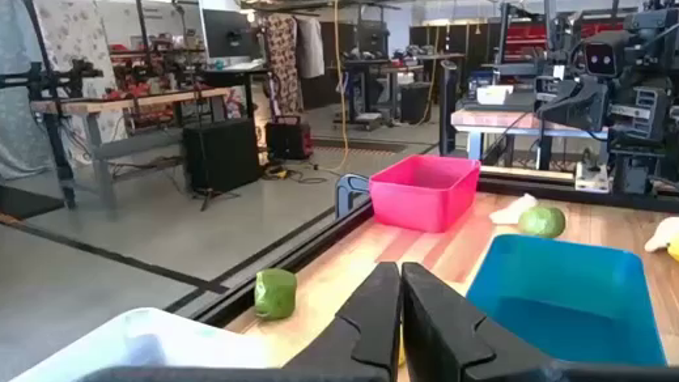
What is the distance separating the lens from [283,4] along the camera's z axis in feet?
17.497

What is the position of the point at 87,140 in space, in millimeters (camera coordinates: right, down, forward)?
(-1941, -384, 3377)

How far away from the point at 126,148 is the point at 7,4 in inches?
75.72

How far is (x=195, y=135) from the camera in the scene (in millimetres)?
3659

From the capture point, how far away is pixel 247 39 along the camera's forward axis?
4516 millimetres

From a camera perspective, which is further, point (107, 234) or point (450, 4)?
point (450, 4)

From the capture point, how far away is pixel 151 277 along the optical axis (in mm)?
2382

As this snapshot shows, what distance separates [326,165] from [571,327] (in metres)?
4.155

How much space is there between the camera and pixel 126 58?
14.938 feet

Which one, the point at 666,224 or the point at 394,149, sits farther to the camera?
the point at 394,149

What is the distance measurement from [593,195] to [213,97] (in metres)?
3.954

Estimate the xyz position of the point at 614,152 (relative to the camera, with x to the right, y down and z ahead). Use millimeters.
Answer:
(432, -61, 641)

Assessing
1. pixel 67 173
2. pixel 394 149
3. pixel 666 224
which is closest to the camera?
pixel 666 224

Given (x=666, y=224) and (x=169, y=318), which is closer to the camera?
(x=169, y=318)

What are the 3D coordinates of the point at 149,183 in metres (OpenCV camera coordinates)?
(-1.812, -0.064, 4.162)

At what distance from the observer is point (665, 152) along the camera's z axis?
1.959 feet

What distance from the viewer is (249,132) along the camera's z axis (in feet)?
13.516

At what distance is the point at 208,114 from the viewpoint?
4.320 metres

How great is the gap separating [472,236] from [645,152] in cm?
30.5

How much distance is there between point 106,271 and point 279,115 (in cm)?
313.2

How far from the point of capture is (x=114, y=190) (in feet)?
12.368

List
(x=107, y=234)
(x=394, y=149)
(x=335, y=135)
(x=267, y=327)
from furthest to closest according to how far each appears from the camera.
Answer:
1. (x=335, y=135)
2. (x=394, y=149)
3. (x=107, y=234)
4. (x=267, y=327)

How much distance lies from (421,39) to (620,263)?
5387 mm
